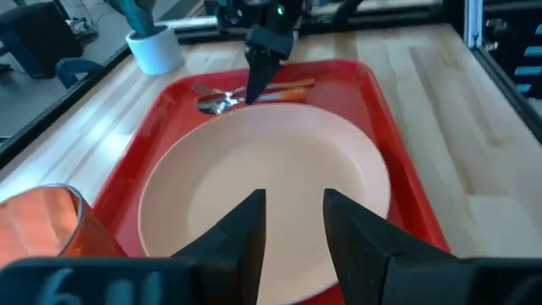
**How far off are the gripper fingertips from the plate located at column 283, row 147? Say it as you would aloud.**
ten inches

